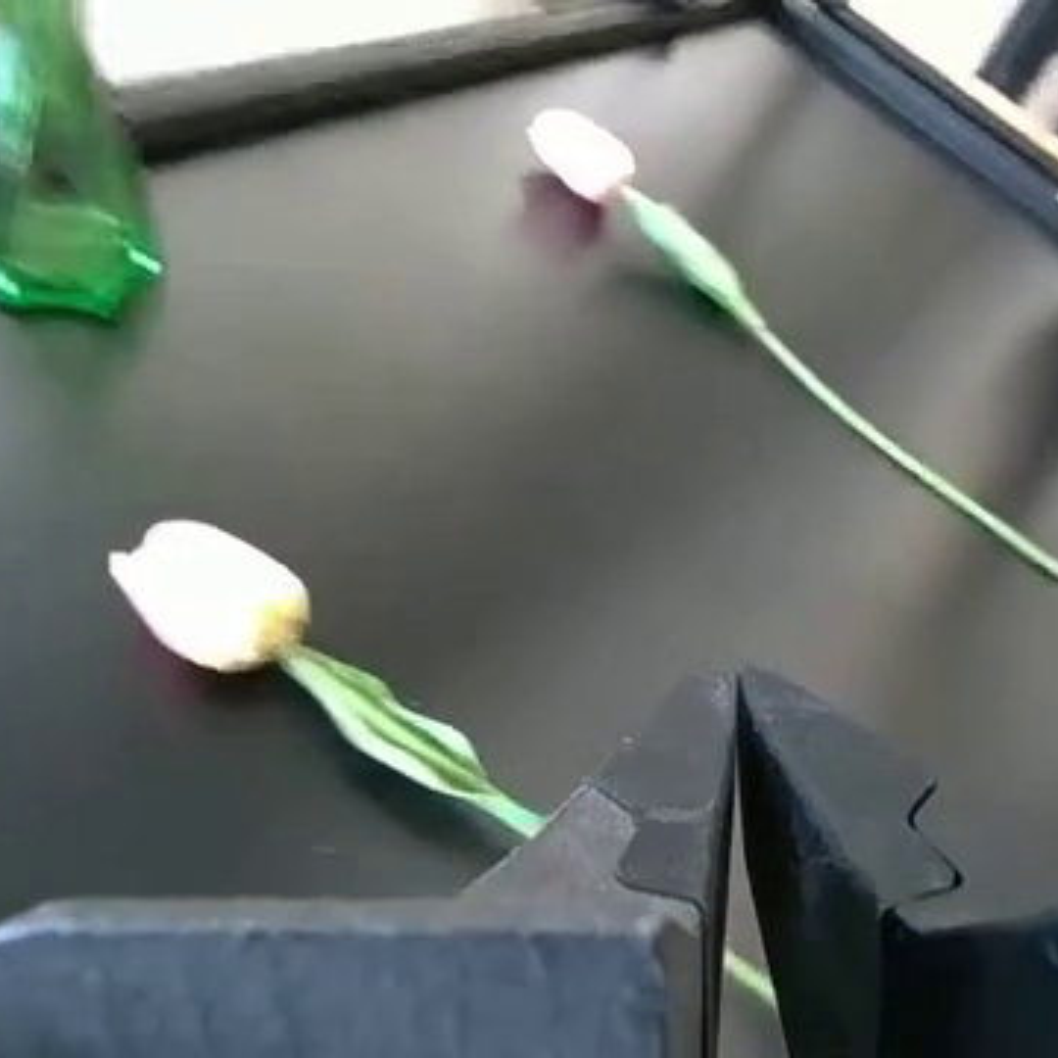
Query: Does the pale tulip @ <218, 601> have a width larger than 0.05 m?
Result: no
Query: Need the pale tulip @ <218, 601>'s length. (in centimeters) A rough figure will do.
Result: 5 cm
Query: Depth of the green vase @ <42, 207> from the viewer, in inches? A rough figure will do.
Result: 12 in
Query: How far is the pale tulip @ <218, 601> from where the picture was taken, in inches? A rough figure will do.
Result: 11 in
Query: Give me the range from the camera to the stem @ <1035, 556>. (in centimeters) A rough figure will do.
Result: 45 cm
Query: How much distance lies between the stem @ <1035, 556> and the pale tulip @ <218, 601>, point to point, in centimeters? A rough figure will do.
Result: 36 cm
